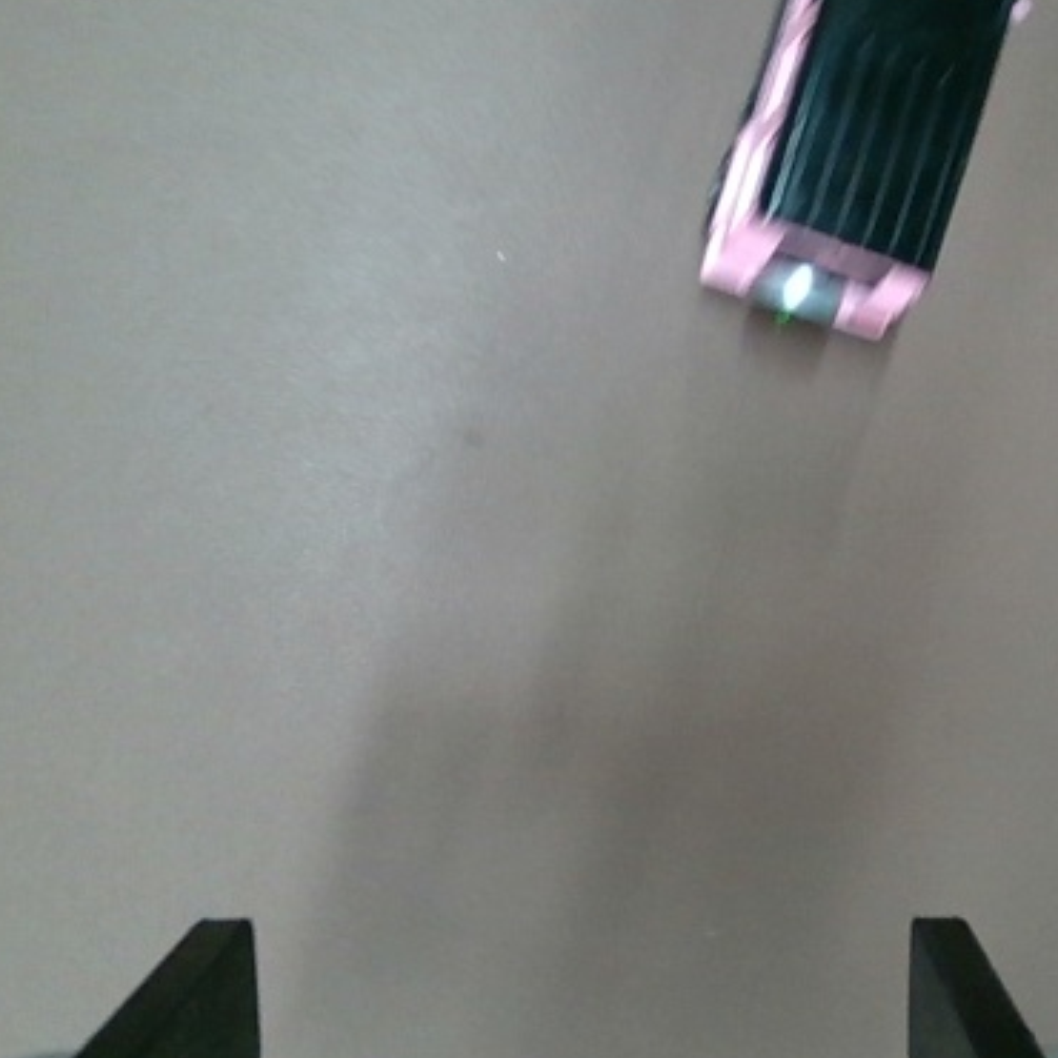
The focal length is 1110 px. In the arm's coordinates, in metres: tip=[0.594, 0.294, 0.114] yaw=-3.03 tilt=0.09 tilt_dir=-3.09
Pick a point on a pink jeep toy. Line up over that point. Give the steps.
Pink jeep toy: at (839, 178)
Where the gripper would land: (573, 719)
Gap right in the image ≈ 0.060 m
Gap up in the image ≈ 0.128 m
Image right, in the arm's axes = (cos(yaw), sin(yaw)) = (cos(-3.03), sin(-3.03)) = (-0.994, -0.111)
Image up, in the arm's axes = (-sin(yaw), cos(yaw)) = (0.111, -0.994)
Move = gap right · image right + gap up · image up = 0.060 · (-0.994, -0.111) + 0.128 · (0.111, -0.994) = (-0.045, -0.134) m
New position = tip + move = (0.594, 0.294) + (-0.045, -0.134) = (0.549, 0.160) m
Length of the move = √((-0.045)² + (-0.134)²) = 0.141 m
Lined up before moving (within 0.02 m)? 0.141 ≥ 0.02, so no
